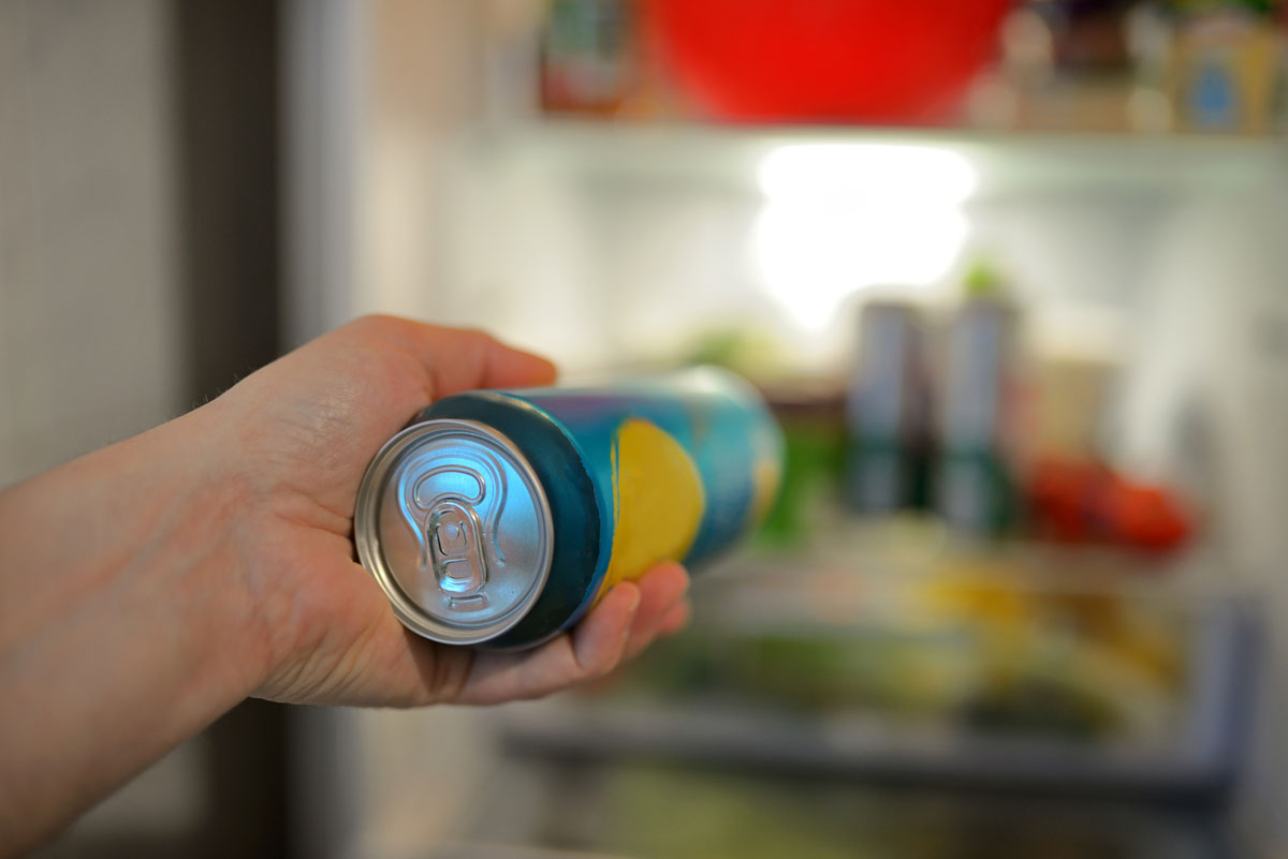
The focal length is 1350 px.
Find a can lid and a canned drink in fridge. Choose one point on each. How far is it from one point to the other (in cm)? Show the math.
Can lid: at (453, 530), depth ≈ 32.8 cm
Canned drink in fridge: at (559, 499), depth ≈ 32.1 cm
Offset in the image plane ≈ 2.7 cm
Depth offset = 32.8 - 32.1 = 0.7 cm
Total distance = √(offset in the image plane² + depth offset²) = √(2.7² + 0.7²) = 2.8 cm
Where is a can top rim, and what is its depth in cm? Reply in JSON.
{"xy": [374, 523], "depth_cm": 33.7}
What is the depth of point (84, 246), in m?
0.477
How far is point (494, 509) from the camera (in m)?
0.323
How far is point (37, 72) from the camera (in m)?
0.438
